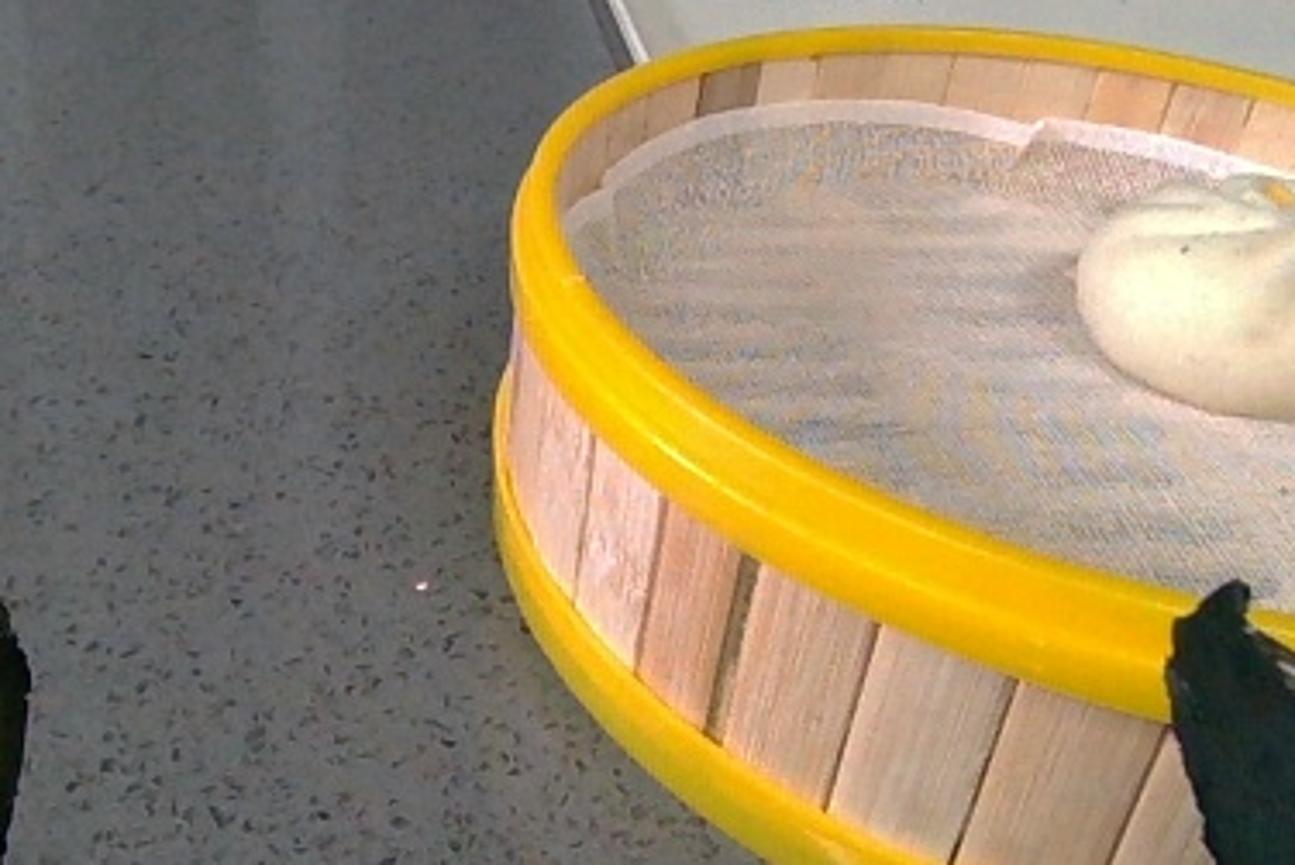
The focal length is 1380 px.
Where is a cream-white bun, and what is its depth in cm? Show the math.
Location: (1234, 294)
Opposite edges: (1239, 177), (1239, 415)
Apparent size = 415 − 177 = 238 px
Actual size ≈ 4.8 cm
Distance = focal length × actual size / apparent size = 1380 × 4.8 / 238 = 27.8 cm
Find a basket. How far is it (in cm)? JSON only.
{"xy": [914, 708], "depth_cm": 17.9}
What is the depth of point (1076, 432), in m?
0.259
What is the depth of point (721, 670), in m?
0.199
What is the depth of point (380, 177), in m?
0.408
